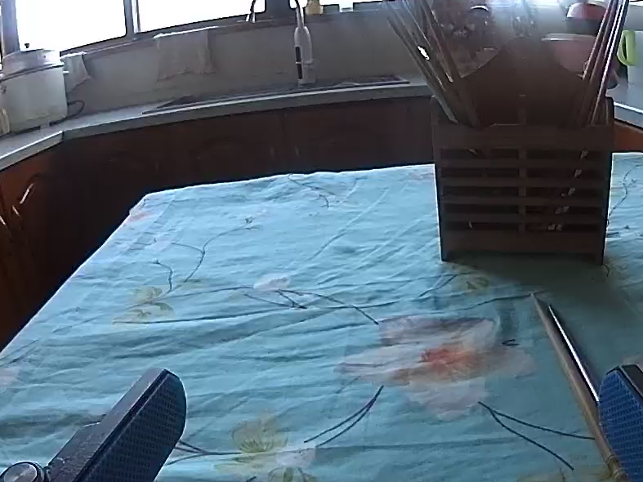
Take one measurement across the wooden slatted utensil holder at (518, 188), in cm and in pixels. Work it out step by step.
True size ≈ 14.0 cm
Opposite edges: (436, 187), (609, 180)
Apparent size = √((609 - 436)² + (187 - 180)²) = 173 px
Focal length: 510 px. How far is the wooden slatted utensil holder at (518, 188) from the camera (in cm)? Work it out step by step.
Distance from the camera = focal length × true size / apparent size = 510 × 14.0 / 173 = 41.3 cm
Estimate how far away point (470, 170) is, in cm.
39.5
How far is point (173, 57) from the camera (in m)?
1.734
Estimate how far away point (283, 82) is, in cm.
179.3
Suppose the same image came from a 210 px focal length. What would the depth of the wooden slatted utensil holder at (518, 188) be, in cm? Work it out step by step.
Distance from the camera = focal length × true size / apparent size = 210 × 14.0 / 173 = 17.0 cm
